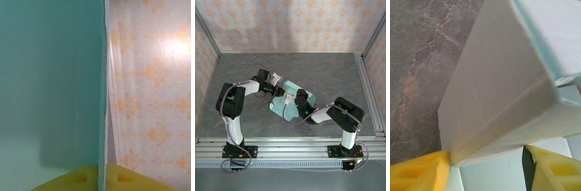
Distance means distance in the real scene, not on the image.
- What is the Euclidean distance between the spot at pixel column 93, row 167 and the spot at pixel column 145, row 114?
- 48.7 cm
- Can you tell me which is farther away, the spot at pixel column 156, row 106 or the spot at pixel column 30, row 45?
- the spot at pixel column 156, row 106
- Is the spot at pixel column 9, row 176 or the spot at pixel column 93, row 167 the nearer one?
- the spot at pixel column 93, row 167
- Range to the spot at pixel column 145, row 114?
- 56.5 cm
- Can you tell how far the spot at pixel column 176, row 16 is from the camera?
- 46.0 cm
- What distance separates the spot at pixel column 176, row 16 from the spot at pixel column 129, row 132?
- 26.4 cm
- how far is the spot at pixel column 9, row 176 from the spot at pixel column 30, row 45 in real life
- 5.4 cm
